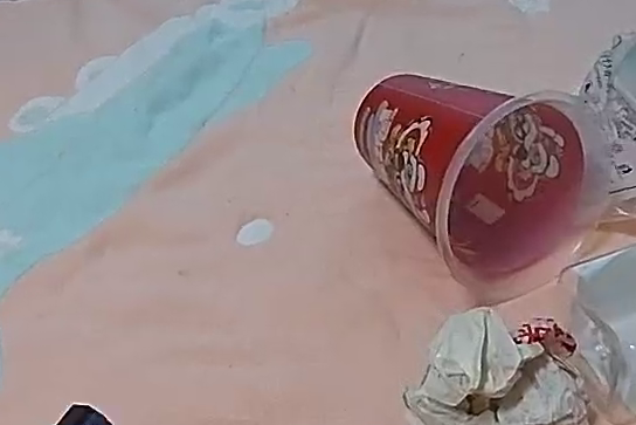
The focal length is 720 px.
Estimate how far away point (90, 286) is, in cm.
33.4
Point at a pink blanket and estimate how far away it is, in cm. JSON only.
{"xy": [119, 201], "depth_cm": 39.2}
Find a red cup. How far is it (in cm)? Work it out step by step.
Pixel: (509, 180)
Edge pixels: (415, 218), (573, 96)
Span in the image = √((573 − 415)² + (218 − 96)²) = 200 px
Physical span ≈ 8.3 cm
Depth = focal length × physical span ÷ span in the image = 720 × 8.3 ÷ 200 = 29.9 cm
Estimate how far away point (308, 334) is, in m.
0.301
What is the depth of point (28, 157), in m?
0.444
